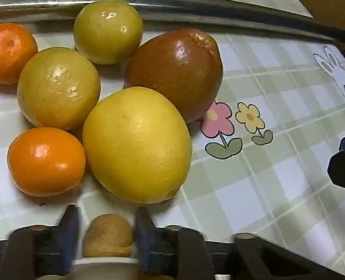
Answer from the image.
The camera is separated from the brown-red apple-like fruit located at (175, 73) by eighteen centimetres.
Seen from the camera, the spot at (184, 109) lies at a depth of nineteen centimetres.
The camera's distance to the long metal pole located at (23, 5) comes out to nineteen centimetres.
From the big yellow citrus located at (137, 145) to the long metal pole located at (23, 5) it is thirteen centimetres.
